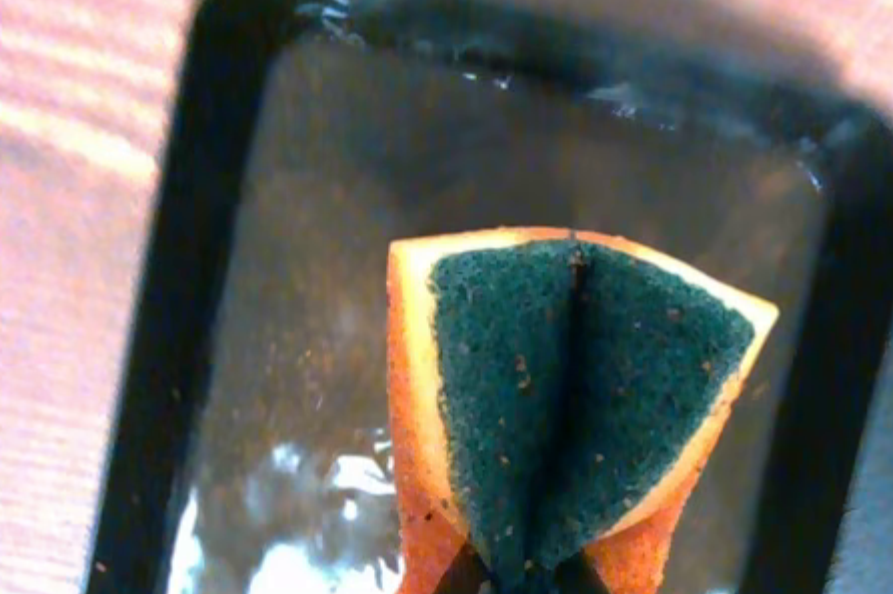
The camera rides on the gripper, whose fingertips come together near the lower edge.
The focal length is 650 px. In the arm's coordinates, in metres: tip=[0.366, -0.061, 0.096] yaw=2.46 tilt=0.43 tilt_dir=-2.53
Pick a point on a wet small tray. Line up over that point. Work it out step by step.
Wet small tray: at (175, 381)
Going straight down, the gripper lands at: (513, 571)
Offset right in the image ≈ -0.080 m
Offset up in the image ≈ 0.020 m
Image right, in the arm's axes = (cos(yaw), sin(yaw)) = (cos(2.46), sin(2.46)) = (-0.777, 0.630)
Image up, in the arm's axes = (-sin(yaw), cos(yaw)) = (-0.630, -0.777)
Move = offset right × image right + offset up × image up = -0.080 × (-0.777, 0.630) + 0.020 × (-0.630, -0.777) = (0.050, -0.066) m
Goal = tip + move = (0.366, -0.061) + (0.050, -0.066) = (0.416, -0.127) m
Length of the move = √(0.050² + (-0.066)²) = 0.083 m
Lined up already (within 0.02 m)? 0.083 ≥ 0.02, so no
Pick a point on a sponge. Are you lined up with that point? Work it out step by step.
Sponge: at (563, 399)
Going straight down, the gripper lands at: (513, 571)
Offset right in the image ≈ 0.006 m
Offset up in the image ≈ 0.026 m
Image right, in the arm's axes = (cos(yaw), sin(yaw)) = (cos(2.46), sin(2.46)) = (-0.777, 0.630)
Image up, in the arm's axes = (-sin(yaw), cos(yaw)) = (-0.630, -0.777)
Move = offset right × image right + offset up × image up = 0.006 × (-0.777, 0.630) + 0.026 × (-0.630, -0.777) = (-0.021, -0.016) m
Goal = tip + move = (0.366, -0.061) + (-0.021, -0.016) = (0.345, -0.077) m
Length of the move = √((-0.021)² + (-0.016)²) = 0.026 m
Lined up (within 0.02 m)? 0.026 ≥ 0.02, so no
